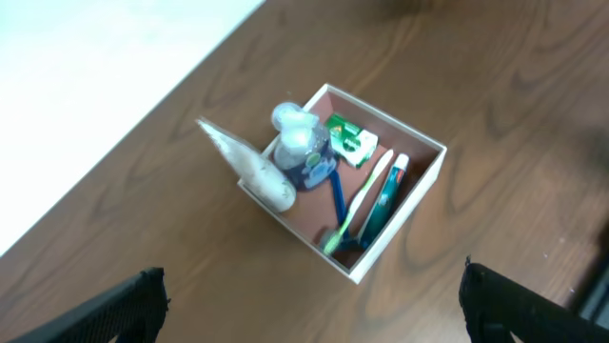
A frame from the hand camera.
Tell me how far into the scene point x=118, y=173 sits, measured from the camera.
Its depth is about 59.7 centimeters.
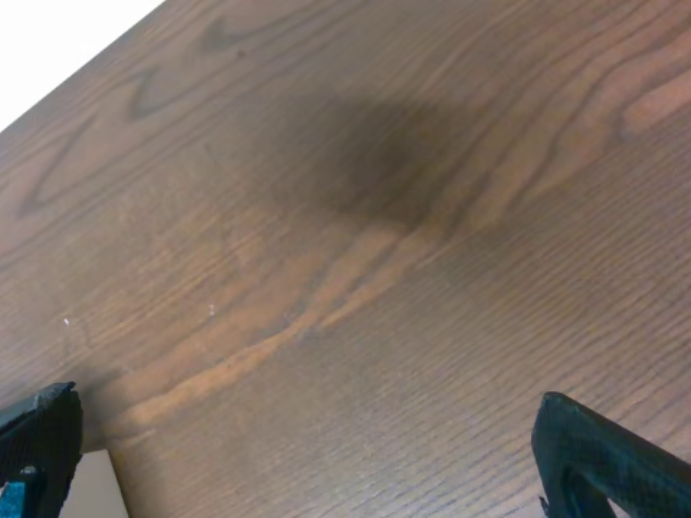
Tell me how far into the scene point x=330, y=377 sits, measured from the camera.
Its depth is about 30.1 centimeters.
